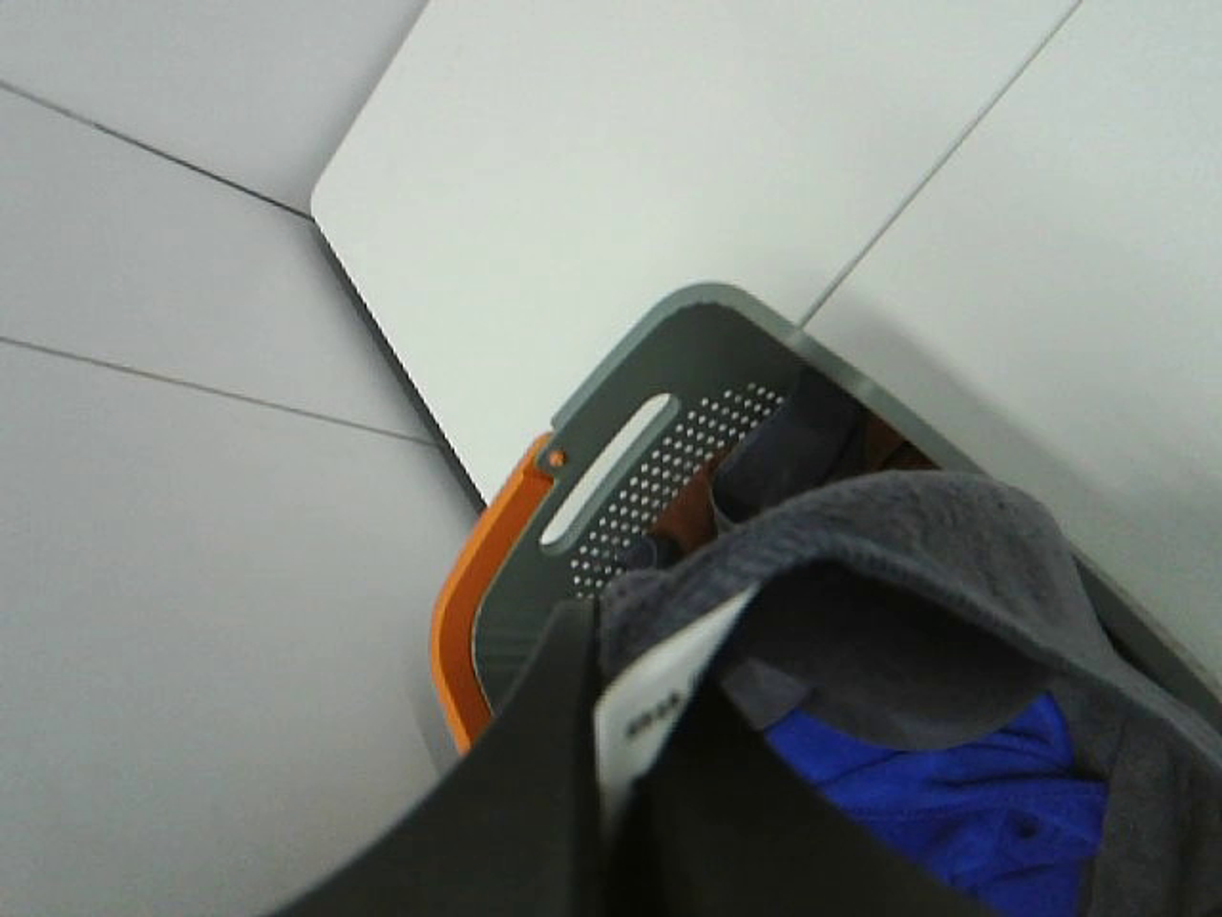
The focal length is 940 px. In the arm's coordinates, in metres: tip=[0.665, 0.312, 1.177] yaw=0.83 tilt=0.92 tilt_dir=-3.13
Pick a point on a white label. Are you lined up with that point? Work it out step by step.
White label: pixel (671, 692)
Spot straight below the gripper: (1218, 668)
Offset right in the picture ≈ 0.025 m (measured in the arm's xy plane; from this camera angle, the point appears left of the landing spot)
Offset up in the picture ≈ -0.002 m
Picture right, in the arm's axes = (cos(yaw), sin(yaw)) = (cos(0.83), sin(0.83)) = (0.675, 0.738)
Picture up, in the arm's axes = (-sin(yaw), cos(yaw)) = (-0.738, 0.675)
Move = offset right × picture right + offset up × picture up = 0.025 × (0.675, 0.738) + (-0.002) × (-0.738, 0.675) = (0.018, 0.017) m
Target = tip + move = (0.665, 0.312) + (0.018, 0.017) = (0.683, 0.329) m
Length of the move = √(0.018² + 0.017²) = 0.025 m
Lined up (within 0.02 m)? 0.025 ≥ 0.02, so no
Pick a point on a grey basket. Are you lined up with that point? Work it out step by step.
Grey basket: pixel (659, 362)
Spot straight below the gripper: (1218, 668)
Offset right in the picture ≈ -0.189 m
Offset up in the picture ≈ 0.144 m
Picture right, in the arm's axes = (cos(yaw), sin(yaw)) = (cos(0.83), sin(0.83)) = (0.675, 0.738)
Picture up, in the arm's axes = (-sin(yaw), cos(yaw)) = (-0.738, 0.675)
Move = offset right × picture right + offset up × picture up = -0.189 × (0.675, 0.738) + 0.144 × (-0.738, 0.675) = (-0.234, -0.042) m
Target = tip + move = (0.665, 0.312) + (-0.234, -0.042) = (0.431, 0.270) m
Length of the move = √((-0.234)² + (-0.042)²) = 0.238 m
Lined up (within 0.02 m)? 0.238 ≥ 0.02, so no
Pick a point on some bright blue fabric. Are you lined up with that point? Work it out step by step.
Bright blue fabric: pixel (953, 801)
Spot straight below the gripper: (1218, 668)
Offset right in the picture ≈ -0.097 m
Offset up in the picture ≈ -0.058 m
Picture right, in the arm's axes = (cos(yaw), sin(yaw)) = (cos(0.83), sin(0.83)) = (0.675, 0.738)
Picture up, in the arm's axes = (-sin(yaw), cos(yaw)) = (-0.738, 0.675)
Move = offset right × picture right + offset up × picture up = -0.097 × (0.675, 0.738) + (-0.058) × (-0.738, 0.675) = (-0.023, -0.111) m
Target = tip + move = (0.665, 0.312) + (-0.023, -0.111) = (0.642, 0.201) m
Length of the move = √((-0.023)² + (-0.111)²) = 0.113 m
Lined up (within 0.02 m)? 0.113 ≥ 0.02, so no
